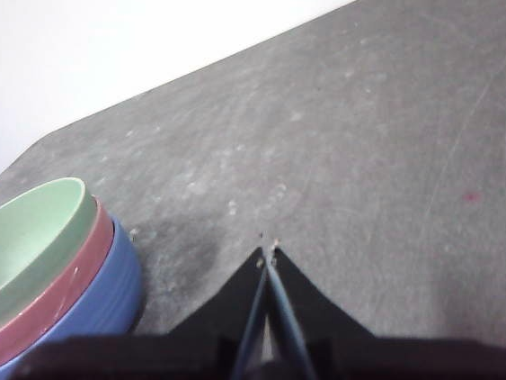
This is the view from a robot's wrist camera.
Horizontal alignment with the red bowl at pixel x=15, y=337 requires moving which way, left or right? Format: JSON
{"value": "left"}

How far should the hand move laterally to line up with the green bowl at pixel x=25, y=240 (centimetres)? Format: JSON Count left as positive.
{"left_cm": 20.8}

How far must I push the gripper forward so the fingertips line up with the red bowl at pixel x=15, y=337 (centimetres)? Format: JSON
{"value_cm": 6.6}

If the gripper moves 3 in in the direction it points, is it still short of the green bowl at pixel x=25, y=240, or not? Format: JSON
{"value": true}

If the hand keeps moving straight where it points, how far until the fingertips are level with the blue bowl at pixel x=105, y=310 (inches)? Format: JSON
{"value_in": 4.1}

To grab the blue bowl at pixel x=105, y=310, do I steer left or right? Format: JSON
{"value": "left"}

